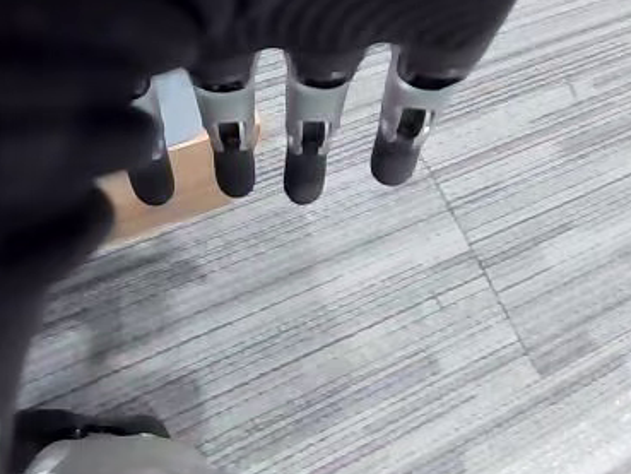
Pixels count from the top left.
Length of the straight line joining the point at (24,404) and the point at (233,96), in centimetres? Roughly 44.3 centimetres in a straight line.
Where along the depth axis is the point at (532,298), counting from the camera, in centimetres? Looks like 62.3 centimetres.
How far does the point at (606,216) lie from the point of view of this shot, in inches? Depth: 26.5 inches.
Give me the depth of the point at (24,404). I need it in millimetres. Around 465 millimetres.
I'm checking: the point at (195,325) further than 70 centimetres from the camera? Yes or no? No.
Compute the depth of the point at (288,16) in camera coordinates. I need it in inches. Roughly 3.4 inches from the viewpoint.
